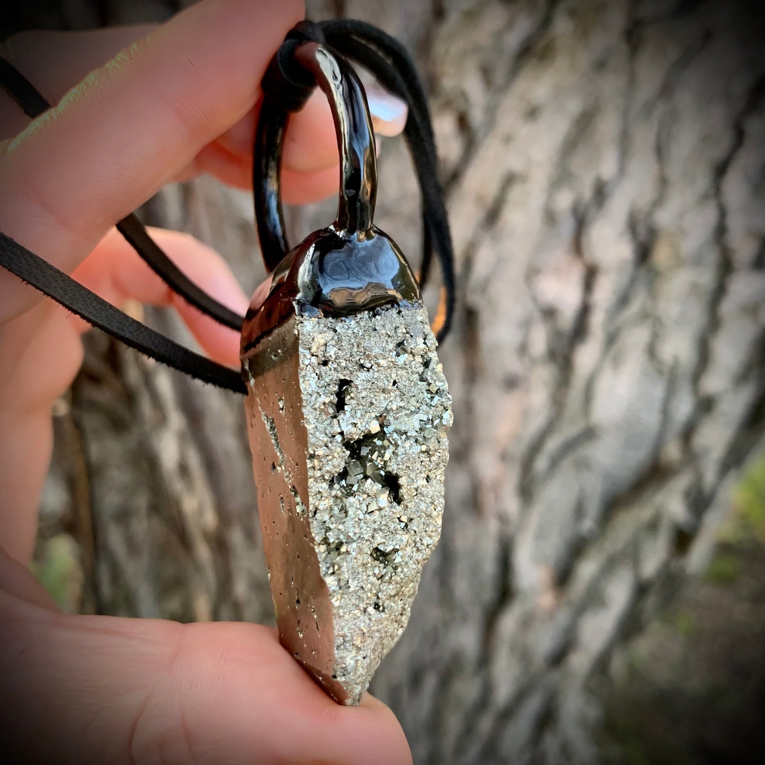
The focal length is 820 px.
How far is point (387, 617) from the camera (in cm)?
9.6
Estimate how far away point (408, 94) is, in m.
0.11
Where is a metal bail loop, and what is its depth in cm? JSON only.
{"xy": [347, 142], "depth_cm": 9.1}
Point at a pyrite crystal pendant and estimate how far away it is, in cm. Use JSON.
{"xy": [343, 414], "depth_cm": 9.0}
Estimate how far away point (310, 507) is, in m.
0.09
